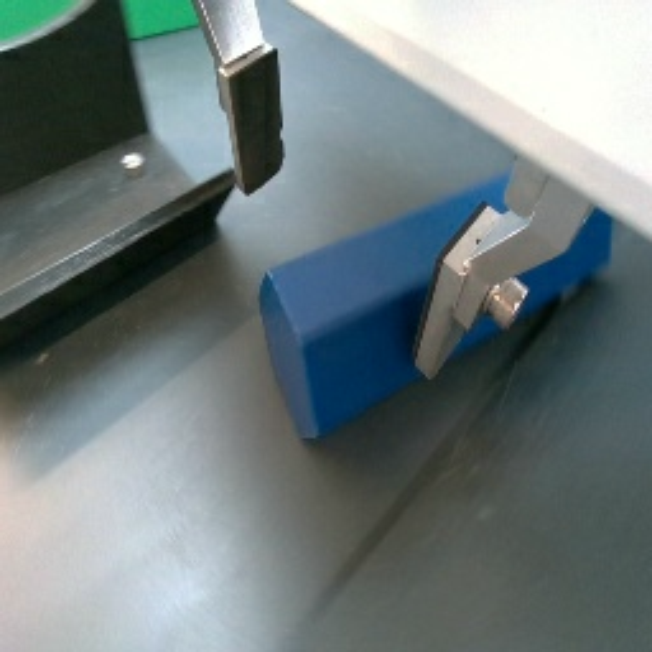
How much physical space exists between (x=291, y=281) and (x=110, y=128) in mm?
160

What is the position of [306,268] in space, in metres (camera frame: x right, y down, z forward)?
(-0.004, -0.015, 0.136)

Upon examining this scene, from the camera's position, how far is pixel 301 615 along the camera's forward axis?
0.409ft

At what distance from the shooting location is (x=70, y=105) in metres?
0.20

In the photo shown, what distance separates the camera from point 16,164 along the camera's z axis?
201 mm

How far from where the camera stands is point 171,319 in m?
0.18

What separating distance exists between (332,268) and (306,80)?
20.3cm

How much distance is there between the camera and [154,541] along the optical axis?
0.436ft

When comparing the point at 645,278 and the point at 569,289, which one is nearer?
the point at 645,278

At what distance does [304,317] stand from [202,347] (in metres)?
0.07

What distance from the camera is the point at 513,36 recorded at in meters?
0.07

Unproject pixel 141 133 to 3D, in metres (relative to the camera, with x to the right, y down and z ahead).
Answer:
(-0.107, -0.087, 0.238)

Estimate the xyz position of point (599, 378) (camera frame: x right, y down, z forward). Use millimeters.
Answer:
(95, 13, 133)

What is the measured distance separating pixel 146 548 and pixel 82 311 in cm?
9.1

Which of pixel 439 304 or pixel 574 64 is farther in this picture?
pixel 439 304

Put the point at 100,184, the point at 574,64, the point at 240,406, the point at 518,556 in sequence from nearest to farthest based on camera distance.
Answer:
the point at 574,64 < the point at 518,556 < the point at 240,406 < the point at 100,184

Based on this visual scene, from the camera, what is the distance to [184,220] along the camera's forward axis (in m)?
0.17

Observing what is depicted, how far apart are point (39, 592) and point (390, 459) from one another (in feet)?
0.40

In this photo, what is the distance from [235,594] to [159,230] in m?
0.11

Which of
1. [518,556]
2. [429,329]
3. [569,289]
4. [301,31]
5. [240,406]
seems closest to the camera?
[518,556]

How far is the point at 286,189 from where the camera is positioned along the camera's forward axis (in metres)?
0.23

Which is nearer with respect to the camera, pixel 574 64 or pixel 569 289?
pixel 574 64

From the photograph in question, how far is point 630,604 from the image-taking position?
3.15 inches
